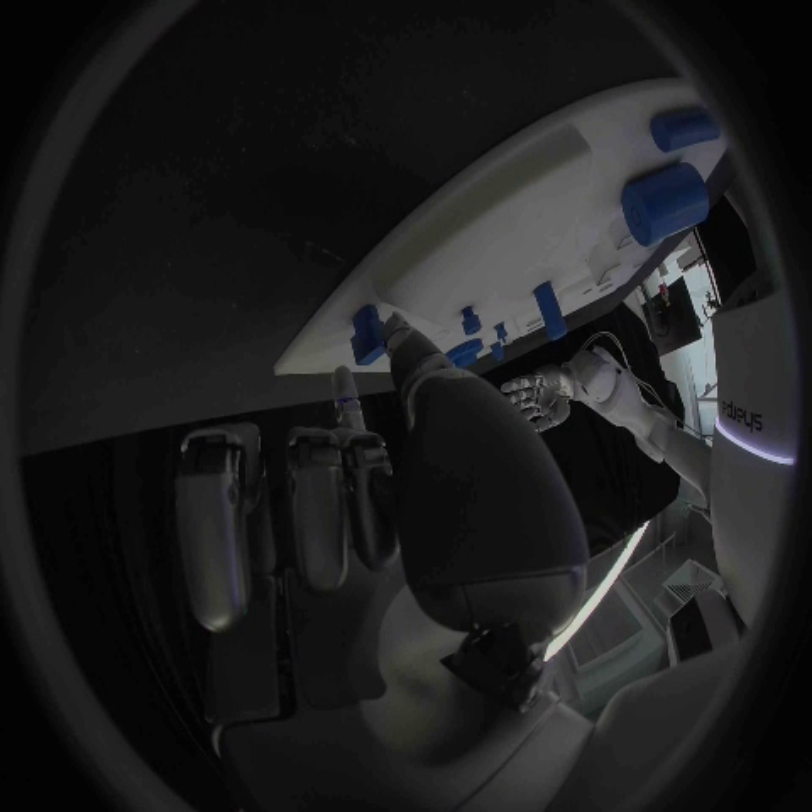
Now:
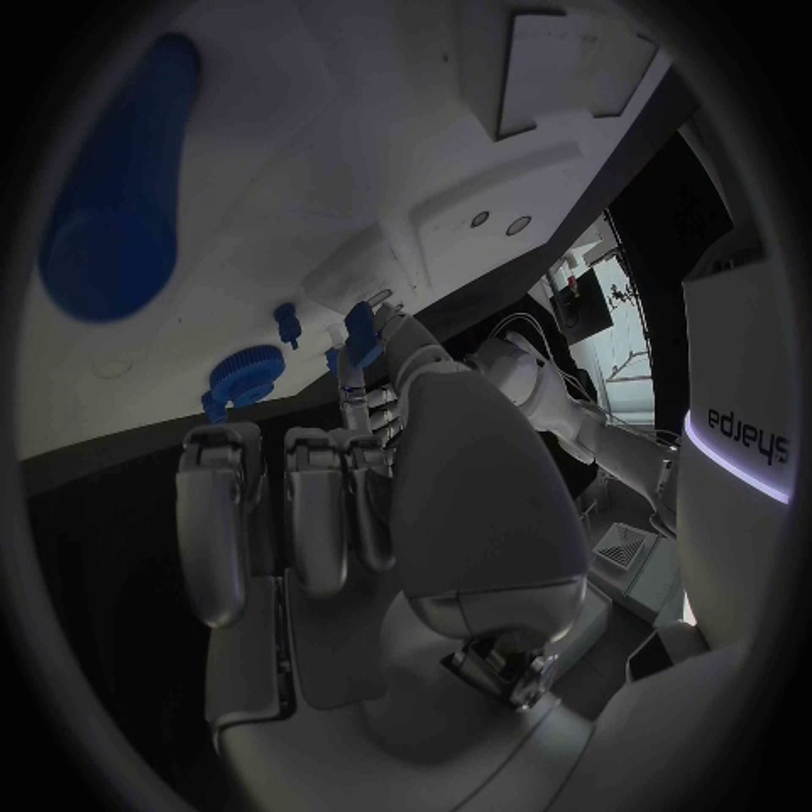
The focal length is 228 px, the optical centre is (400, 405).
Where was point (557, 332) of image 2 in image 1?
[648, 341]
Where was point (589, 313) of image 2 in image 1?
[679, 323]
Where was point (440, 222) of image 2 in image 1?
[570, 293]
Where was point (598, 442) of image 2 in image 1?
[666, 442]
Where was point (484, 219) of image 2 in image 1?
[588, 288]
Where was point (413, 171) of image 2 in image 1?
[566, 280]
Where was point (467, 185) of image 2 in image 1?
[583, 279]
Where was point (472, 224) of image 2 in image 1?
[583, 291]
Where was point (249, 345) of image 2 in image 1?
[475, 336]
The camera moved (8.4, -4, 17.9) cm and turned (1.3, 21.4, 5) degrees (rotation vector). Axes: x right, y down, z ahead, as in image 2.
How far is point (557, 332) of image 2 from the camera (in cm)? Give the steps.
Same point in image 1: (648, 341)
Lens distortion: too large to triangulate
Depth ≈ 123.6 cm
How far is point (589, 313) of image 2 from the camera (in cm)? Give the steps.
Same point in image 1: (679, 323)
Lens distortion: too large to triangulate
Depth ≈ 117.4 cm
